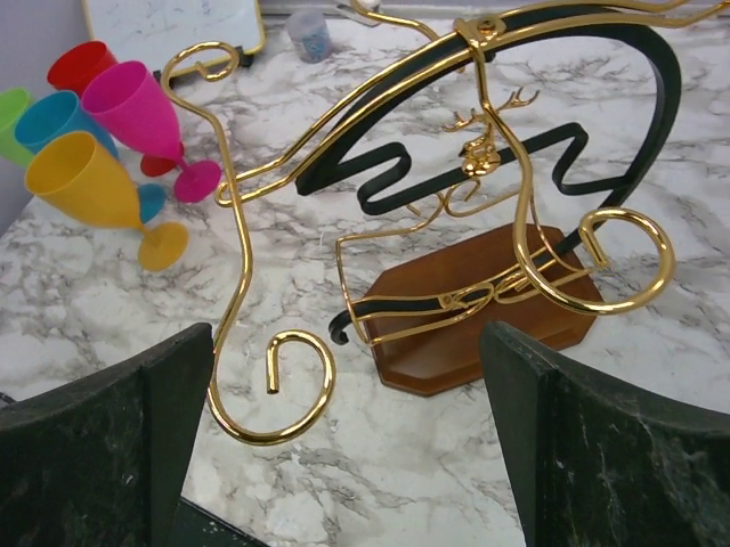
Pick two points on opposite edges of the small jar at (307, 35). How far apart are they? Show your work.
Actual size ≈ 5.6 cm
Opposite edges: (291, 40), (328, 31)
Apparent size = sqrt((328 - 291)^2 + (40 - 31)^2) = 38 px
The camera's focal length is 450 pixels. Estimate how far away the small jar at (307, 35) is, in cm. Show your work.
Distance = focal length * actual size / apparent size = 450 * 5.6 / 38 = 66.3 cm
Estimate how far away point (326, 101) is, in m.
0.641
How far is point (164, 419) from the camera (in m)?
0.111
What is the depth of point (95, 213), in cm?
47.0
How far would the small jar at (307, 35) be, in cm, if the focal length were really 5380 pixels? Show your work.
Distance = focal length * actual size / apparent size = 5380 * 5.6 / 38 = 792.8 cm
